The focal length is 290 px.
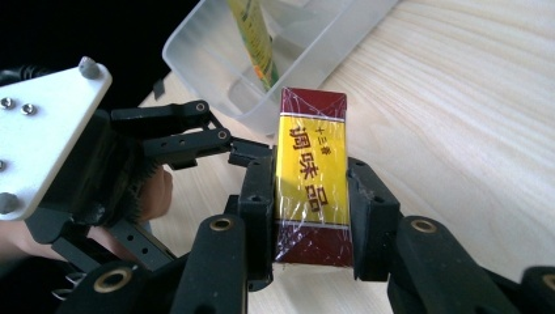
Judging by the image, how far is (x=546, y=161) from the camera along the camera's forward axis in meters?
0.164

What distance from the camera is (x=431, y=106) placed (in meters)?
0.216

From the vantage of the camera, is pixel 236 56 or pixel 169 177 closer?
pixel 169 177

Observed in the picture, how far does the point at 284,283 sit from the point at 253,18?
21.9 cm

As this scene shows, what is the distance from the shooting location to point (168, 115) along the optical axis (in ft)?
0.539

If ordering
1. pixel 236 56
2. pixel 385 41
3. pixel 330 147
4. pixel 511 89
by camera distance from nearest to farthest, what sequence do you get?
pixel 330 147 < pixel 511 89 < pixel 385 41 < pixel 236 56

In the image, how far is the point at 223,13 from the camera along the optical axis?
0.326 metres

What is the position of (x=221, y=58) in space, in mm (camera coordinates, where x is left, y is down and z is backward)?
(69, -123, -352)

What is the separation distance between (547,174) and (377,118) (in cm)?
11.2

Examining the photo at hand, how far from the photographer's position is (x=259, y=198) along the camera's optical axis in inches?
2.97

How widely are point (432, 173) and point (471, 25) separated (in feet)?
0.434

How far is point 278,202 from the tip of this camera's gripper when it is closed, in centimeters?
3.1

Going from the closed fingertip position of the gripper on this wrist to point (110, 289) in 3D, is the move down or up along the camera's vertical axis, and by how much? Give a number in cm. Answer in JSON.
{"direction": "down", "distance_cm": 1.8}

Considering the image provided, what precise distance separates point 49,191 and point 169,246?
0.665 ft

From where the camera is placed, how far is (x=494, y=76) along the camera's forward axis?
0.659 ft

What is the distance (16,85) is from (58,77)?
0.015 m

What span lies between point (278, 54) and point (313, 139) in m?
0.281

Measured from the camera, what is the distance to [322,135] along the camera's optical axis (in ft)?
0.314

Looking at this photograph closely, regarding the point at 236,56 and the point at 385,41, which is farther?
the point at 236,56

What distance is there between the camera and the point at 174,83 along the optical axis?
470mm

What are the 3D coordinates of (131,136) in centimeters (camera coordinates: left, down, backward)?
(8.6, -1.2, -16.7)

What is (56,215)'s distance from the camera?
5.40 inches

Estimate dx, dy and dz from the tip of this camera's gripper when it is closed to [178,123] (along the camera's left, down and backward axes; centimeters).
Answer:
(6.8, -2.7, -5.9)

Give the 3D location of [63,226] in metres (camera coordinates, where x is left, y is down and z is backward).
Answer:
(0.104, 0.034, -0.137)

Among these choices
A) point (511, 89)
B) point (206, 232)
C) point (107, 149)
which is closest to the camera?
point (206, 232)

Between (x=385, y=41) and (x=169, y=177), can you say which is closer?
(x=169, y=177)

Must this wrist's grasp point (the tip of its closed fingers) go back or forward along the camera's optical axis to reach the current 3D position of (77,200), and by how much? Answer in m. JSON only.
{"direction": "forward", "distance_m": 0.025}
